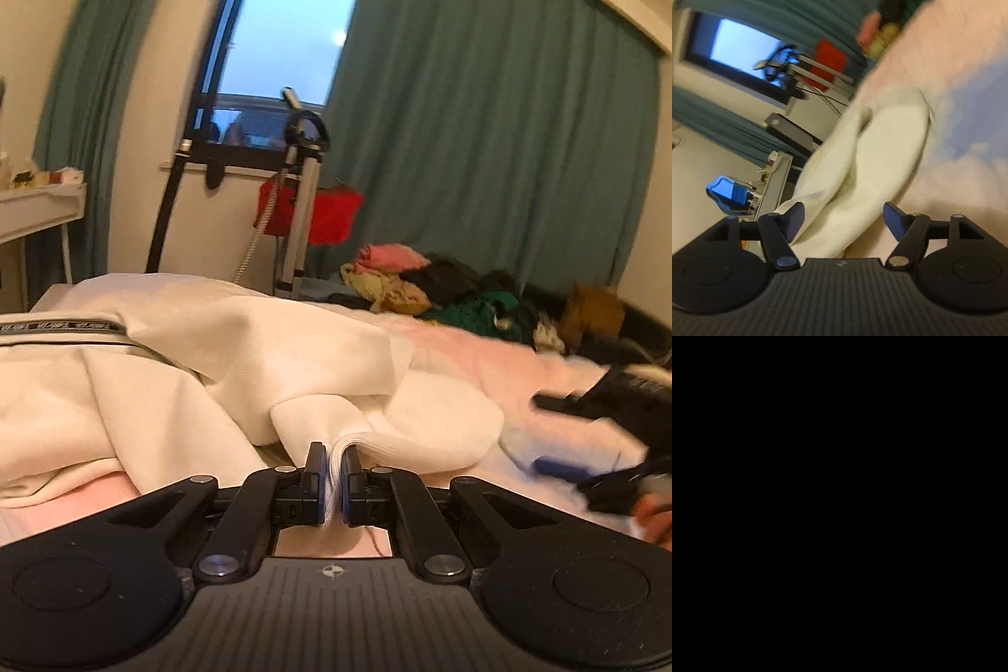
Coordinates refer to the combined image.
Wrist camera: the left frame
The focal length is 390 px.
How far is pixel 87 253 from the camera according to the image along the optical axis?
5.188 feet

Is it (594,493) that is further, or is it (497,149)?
(497,149)

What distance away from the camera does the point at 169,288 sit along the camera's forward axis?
59.2cm

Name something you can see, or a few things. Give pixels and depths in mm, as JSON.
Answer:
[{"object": "bed", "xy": [459, 357], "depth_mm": 638}]

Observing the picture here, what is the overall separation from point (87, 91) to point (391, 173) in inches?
60.13

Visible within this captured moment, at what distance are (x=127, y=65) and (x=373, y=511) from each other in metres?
2.055

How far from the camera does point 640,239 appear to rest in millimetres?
1609

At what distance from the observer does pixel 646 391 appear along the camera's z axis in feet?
0.625

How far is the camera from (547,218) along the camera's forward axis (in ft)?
5.366

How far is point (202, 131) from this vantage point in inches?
63.74

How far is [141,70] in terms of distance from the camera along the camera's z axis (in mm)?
1367

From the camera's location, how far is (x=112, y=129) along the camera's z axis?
1.414 meters

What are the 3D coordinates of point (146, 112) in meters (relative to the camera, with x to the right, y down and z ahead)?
(-0.896, -1.086, 1.465)

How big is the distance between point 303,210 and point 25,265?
1.548 m

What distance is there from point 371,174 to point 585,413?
5.048 ft

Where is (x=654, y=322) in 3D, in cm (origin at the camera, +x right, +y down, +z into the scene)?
(147.8, -9.2, 134.3)

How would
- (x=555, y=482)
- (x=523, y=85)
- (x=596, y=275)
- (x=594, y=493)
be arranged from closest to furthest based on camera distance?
(x=594, y=493) < (x=555, y=482) < (x=523, y=85) < (x=596, y=275)

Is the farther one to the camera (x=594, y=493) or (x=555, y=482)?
(x=555, y=482)
